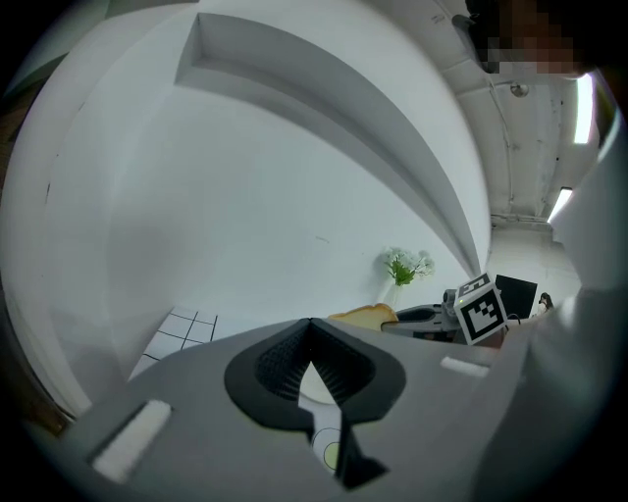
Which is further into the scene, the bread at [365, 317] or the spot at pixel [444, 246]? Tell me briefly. That's the spot at pixel [444, 246].
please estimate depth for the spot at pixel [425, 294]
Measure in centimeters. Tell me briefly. 82.5cm or so.
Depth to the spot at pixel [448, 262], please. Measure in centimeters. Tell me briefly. The camera is 96.6cm from the spot at pixel [448, 262].
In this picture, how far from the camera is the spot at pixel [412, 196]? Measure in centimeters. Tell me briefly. Close to 60.0cm.
